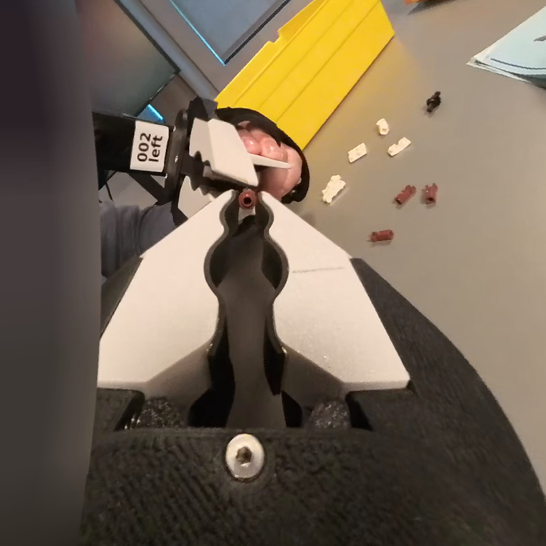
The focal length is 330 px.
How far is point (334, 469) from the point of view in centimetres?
5.4

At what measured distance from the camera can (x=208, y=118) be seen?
0.599 ft

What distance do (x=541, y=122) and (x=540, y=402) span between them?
0.156 meters

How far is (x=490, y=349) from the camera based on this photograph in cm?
14.4

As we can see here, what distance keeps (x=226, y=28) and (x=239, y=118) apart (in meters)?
3.009

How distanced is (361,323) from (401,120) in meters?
0.273

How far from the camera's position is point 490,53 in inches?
10.19

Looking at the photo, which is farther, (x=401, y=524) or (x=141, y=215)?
(x=141, y=215)

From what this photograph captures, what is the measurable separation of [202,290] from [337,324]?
0.034 metres

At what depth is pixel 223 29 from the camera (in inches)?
98.08

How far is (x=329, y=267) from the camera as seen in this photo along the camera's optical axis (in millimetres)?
94

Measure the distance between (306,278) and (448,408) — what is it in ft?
0.131

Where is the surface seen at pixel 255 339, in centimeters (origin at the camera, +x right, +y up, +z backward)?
(-1.4, -4.4, -24.4)

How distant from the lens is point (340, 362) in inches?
2.85

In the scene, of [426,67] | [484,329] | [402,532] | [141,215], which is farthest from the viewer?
[141,215]

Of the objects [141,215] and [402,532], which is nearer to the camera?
[402,532]

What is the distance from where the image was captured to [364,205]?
0.252m

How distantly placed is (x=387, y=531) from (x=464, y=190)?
0.640ft

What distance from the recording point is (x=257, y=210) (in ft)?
0.403

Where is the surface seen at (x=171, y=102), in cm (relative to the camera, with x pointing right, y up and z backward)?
(-85.3, 142.5, -256.4)

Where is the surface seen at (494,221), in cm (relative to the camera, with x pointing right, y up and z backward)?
(11.0, 2.7, -17.4)

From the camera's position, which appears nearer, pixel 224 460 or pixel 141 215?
pixel 224 460

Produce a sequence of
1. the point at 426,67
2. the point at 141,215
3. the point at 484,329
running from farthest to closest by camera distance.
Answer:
the point at 141,215 → the point at 426,67 → the point at 484,329
